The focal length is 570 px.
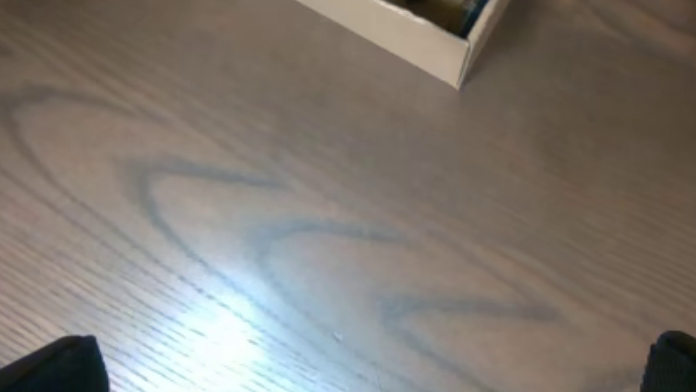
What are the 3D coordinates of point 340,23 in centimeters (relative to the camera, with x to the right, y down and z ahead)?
(-0.5, -11.6, 37.7)

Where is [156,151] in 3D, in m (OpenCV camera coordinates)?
(-0.130, -0.031, 0.391)

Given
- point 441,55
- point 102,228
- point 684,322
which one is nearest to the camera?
point 441,55

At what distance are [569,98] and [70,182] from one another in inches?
13.41

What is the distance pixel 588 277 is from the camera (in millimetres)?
354

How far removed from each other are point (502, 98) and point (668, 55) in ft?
0.36

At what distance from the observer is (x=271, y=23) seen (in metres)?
0.38

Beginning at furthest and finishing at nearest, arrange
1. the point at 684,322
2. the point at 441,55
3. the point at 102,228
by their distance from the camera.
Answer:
1. the point at 102,228
2. the point at 684,322
3. the point at 441,55

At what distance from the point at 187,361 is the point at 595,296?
267 millimetres

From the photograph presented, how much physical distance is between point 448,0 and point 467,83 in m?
0.06

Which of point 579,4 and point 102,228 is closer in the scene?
point 579,4

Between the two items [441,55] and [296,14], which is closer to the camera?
[441,55]

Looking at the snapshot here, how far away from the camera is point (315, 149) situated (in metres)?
0.38

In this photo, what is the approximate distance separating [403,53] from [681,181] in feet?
0.64

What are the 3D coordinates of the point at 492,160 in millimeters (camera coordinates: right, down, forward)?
(94, -23, 364)

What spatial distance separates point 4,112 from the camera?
40.6 centimetres

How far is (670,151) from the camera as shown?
0.35m

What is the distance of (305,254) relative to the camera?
1.235 feet

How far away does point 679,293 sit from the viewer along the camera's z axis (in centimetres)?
34.7

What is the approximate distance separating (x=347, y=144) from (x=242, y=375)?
16.6 cm

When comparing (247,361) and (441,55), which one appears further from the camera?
(247,361)

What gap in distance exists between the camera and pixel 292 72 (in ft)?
1.25

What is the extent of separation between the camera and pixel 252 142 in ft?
1.26
